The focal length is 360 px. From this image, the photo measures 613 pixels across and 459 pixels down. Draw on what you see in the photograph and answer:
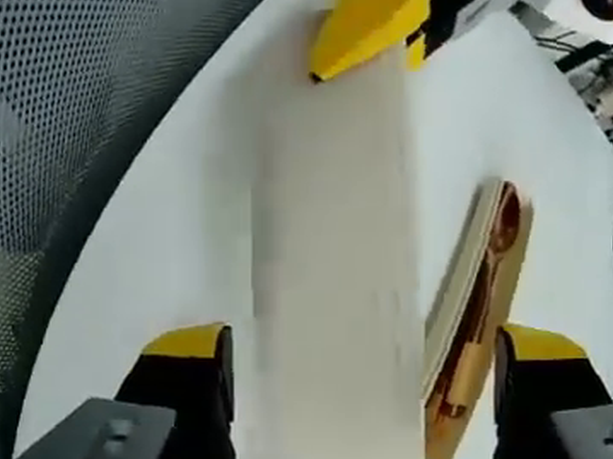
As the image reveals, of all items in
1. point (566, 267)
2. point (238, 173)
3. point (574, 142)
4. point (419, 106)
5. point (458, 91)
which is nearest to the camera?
point (238, 173)

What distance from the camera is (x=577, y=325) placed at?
32.1 cm

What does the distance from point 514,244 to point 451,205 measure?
6.5cm

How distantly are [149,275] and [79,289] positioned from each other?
37 mm

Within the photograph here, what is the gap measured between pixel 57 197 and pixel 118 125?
5.3 cm

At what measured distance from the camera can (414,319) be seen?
9.8 centimetres

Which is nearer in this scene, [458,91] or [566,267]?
[458,91]

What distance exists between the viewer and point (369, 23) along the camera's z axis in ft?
0.324

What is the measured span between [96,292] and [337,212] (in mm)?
123

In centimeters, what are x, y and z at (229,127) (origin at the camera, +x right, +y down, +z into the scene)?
(-4.3, -5.5, 19.1)

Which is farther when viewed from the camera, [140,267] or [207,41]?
[207,41]

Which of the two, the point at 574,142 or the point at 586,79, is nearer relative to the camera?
the point at 574,142

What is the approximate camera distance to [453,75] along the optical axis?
28.4 cm

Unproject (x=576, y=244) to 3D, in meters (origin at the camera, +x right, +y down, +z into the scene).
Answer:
(0.312, 0.031, 0.340)

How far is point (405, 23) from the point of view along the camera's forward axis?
10.0cm

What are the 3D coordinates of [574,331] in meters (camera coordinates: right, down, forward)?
(0.293, 0.132, 0.316)

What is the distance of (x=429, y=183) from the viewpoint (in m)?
0.247

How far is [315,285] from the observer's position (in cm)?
11.4

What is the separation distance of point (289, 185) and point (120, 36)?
110 millimetres

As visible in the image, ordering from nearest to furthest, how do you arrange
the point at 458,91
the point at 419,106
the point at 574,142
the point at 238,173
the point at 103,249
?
the point at 103,249 < the point at 238,173 < the point at 419,106 < the point at 458,91 < the point at 574,142

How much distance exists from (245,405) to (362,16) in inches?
7.17

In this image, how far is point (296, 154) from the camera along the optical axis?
0.118 metres

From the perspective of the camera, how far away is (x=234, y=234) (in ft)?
0.605
